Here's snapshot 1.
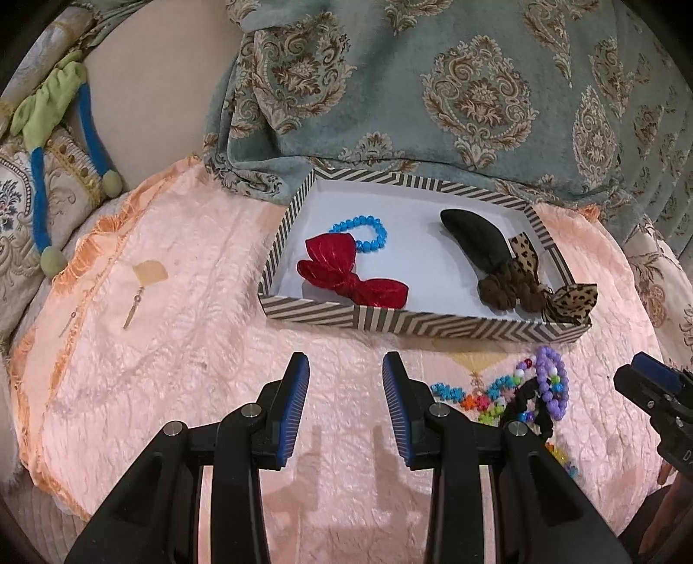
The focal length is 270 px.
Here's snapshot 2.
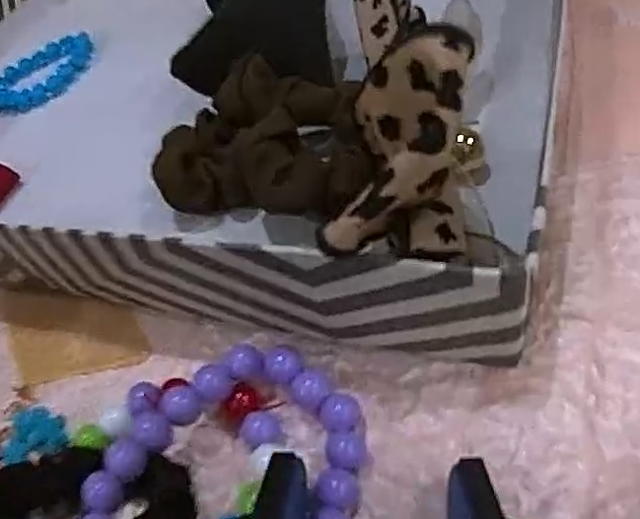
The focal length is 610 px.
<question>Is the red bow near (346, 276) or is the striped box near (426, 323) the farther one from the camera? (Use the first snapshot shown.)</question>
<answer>The red bow</answer>
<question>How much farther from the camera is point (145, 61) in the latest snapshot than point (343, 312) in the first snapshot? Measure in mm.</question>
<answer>62 millimeters</answer>
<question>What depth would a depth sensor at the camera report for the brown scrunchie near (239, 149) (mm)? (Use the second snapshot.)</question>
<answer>About 169 millimeters</answer>
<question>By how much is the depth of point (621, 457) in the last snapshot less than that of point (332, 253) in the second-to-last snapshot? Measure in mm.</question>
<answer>134 millimeters</answer>
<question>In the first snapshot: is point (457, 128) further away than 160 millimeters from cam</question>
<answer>Yes</answer>
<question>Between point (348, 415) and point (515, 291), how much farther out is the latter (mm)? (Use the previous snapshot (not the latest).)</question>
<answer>About 53 millimeters</answer>
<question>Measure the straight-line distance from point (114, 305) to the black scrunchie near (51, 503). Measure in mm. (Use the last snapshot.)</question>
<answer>About 68 millimeters</answer>
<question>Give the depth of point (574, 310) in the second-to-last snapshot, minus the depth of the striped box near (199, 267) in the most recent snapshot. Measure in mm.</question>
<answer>60 millimeters</answer>
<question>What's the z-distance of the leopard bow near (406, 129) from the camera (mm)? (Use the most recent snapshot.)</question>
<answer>About 106 millimeters</answer>
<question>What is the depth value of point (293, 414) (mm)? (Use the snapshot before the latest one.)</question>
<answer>About 84 millimeters</answer>
